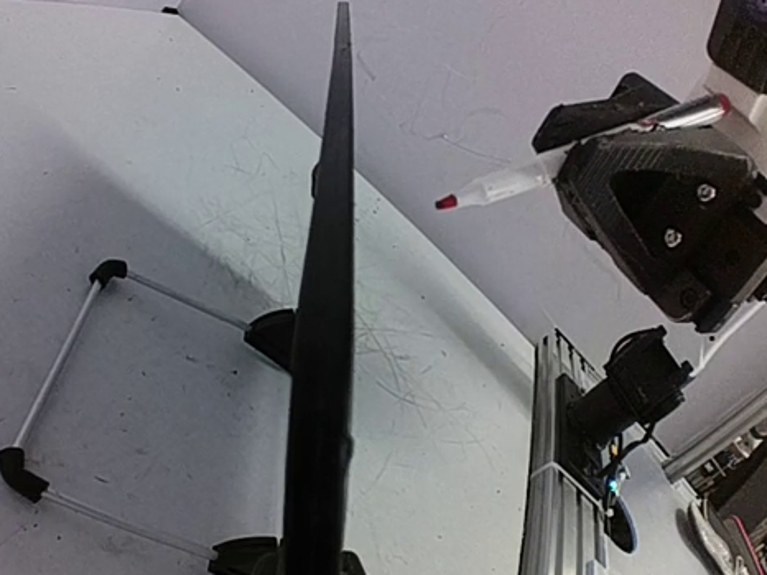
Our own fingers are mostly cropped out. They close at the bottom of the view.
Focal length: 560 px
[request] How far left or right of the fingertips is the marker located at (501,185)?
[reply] For the marker located at (501,185): 55 millimeters right.
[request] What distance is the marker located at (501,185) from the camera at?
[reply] Estimated at 159 millimeters.
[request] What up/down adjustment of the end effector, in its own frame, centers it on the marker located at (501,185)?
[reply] Roughly 46 millimeters up.
